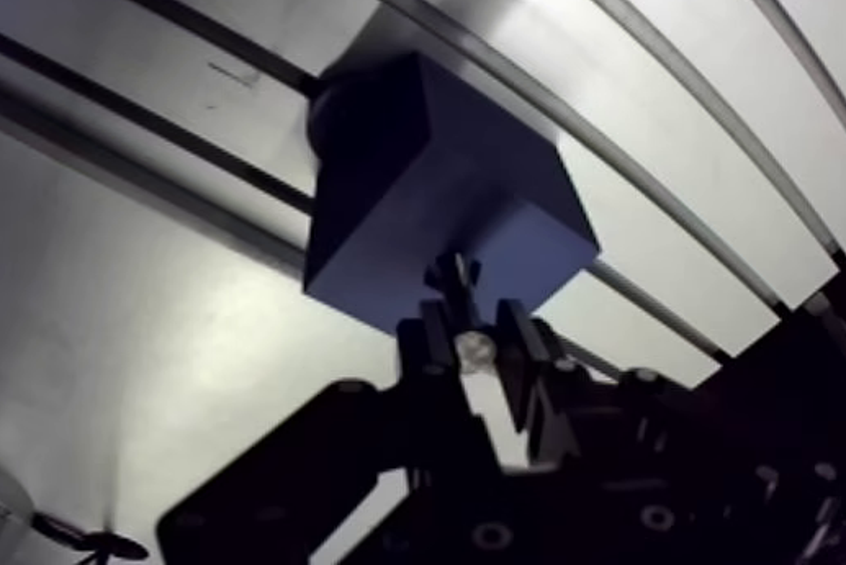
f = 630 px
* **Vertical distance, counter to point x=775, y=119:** 0 mm
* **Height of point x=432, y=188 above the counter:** 65 mm
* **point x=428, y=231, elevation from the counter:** 65 mm
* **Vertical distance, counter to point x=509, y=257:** 66 mm
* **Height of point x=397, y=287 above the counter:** 65 mm
